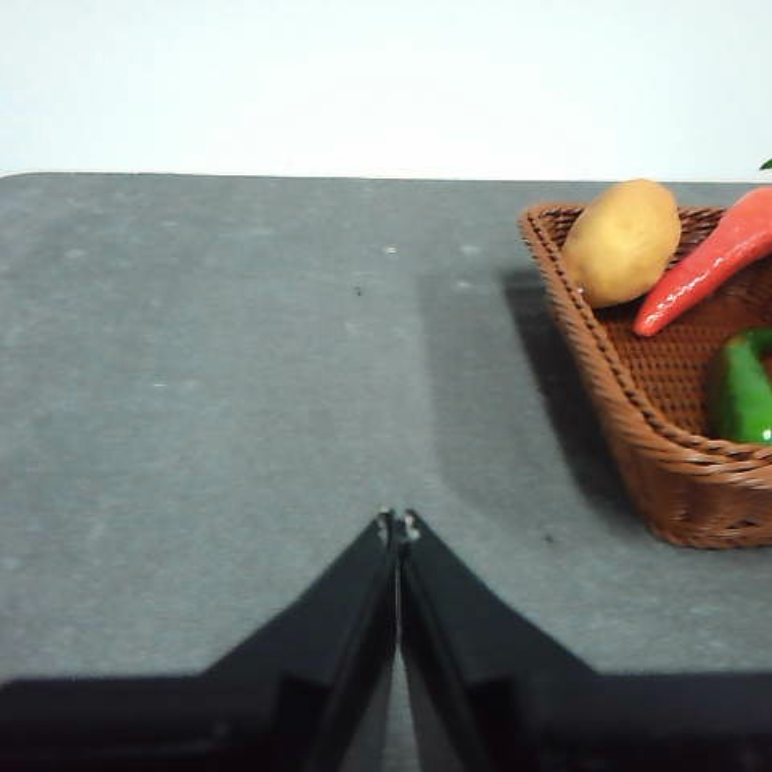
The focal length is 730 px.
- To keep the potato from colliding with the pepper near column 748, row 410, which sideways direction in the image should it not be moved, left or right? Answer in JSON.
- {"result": "right"}
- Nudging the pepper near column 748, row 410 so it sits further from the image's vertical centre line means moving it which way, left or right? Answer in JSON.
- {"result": "right"}
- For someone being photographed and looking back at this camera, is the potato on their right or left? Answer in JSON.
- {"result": "left"}
